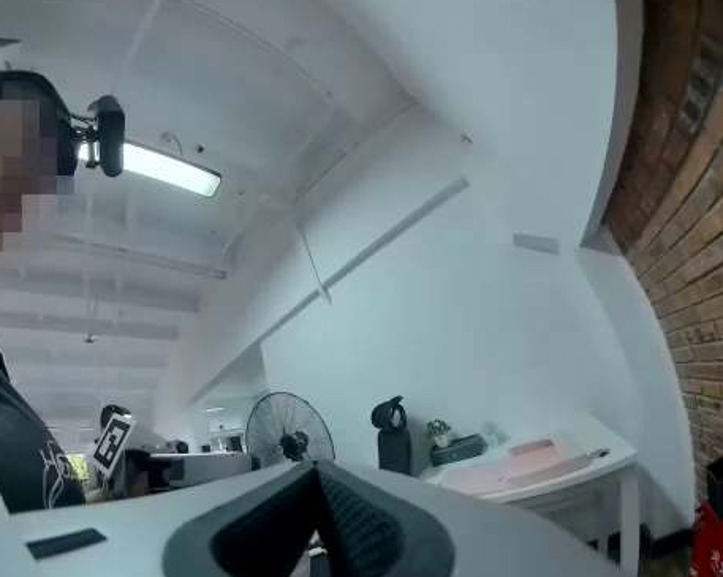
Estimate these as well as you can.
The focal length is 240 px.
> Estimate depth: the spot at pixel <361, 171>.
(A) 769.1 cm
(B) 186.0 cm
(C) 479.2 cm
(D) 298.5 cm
(B)
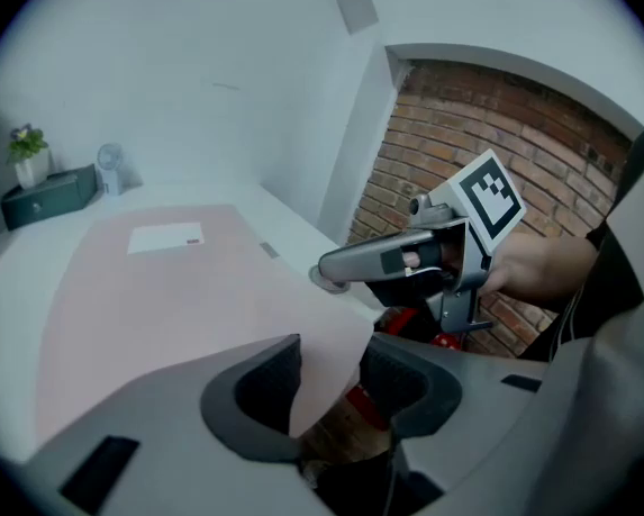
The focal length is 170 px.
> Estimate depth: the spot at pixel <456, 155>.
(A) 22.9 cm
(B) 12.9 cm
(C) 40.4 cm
(C)
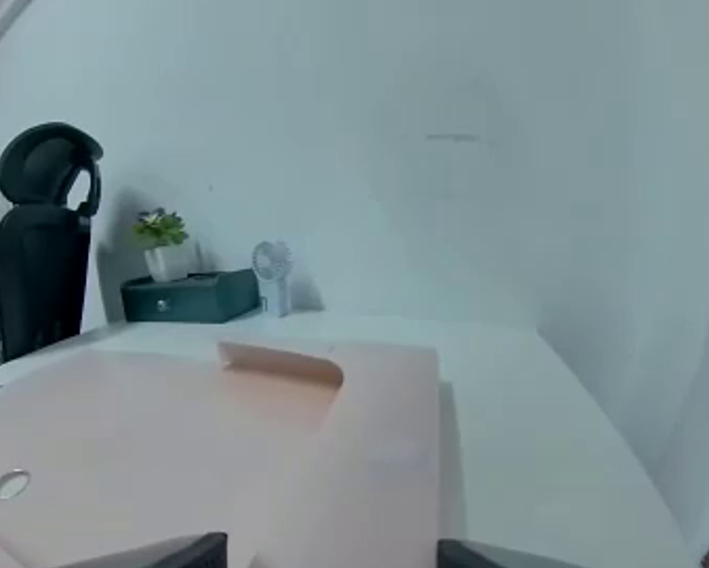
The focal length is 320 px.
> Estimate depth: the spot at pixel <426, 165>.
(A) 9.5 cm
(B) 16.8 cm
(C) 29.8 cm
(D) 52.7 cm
(D)
